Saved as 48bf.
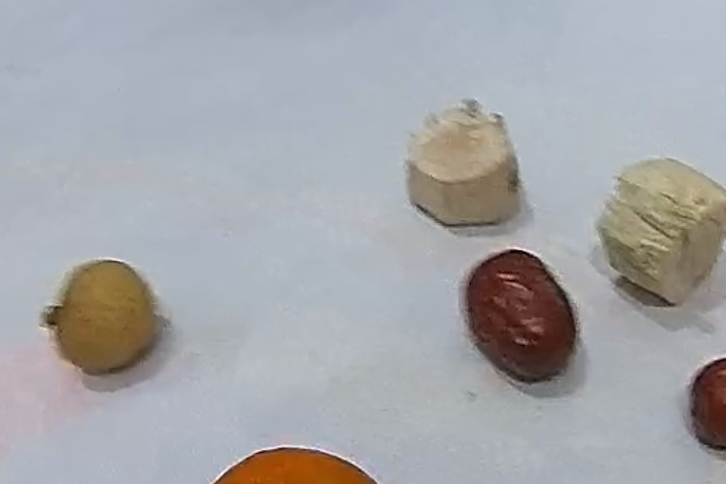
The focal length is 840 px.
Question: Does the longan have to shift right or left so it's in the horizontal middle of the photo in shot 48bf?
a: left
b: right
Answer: b

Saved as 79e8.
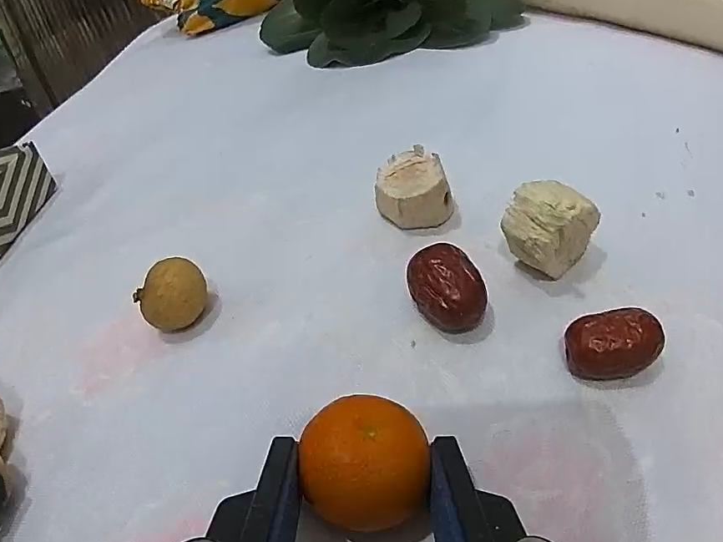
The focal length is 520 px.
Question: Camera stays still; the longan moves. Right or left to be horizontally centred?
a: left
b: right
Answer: b

